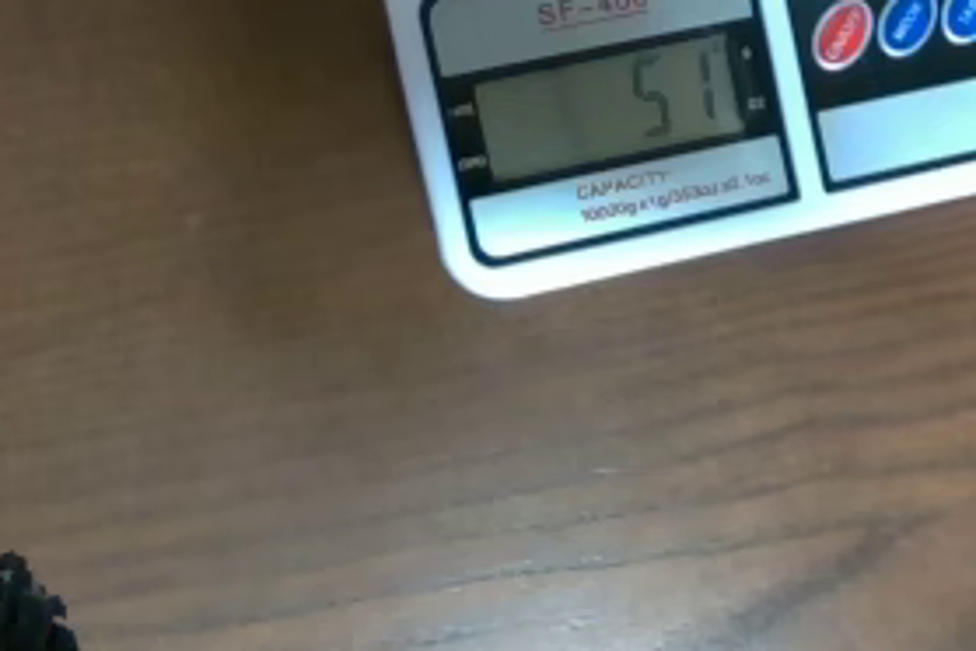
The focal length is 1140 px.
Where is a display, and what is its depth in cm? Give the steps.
Pixel: (592, 110)
Edge pixels: (482, 136), (732, 81)
Size in the image = √((732 - 482)² + (136 - 81)²) = 256 px
Actual size ≈ 5.1 cm
Distance = focal length · actual size / size in the image = 1140 · 5.1 / 256 = 22.7 cm
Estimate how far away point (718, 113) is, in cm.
22.9
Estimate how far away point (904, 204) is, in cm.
23.6
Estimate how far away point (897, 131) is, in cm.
23.5
